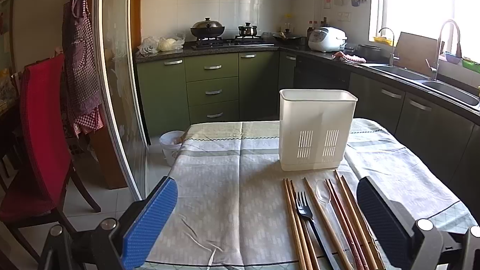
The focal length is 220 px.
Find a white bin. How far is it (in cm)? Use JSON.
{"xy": [315, 119], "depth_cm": 39.2}
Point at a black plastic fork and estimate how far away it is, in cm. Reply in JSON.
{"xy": [302, 206], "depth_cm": 34.4}
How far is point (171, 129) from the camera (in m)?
1.824
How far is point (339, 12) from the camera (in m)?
1.872
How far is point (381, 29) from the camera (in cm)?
151.9
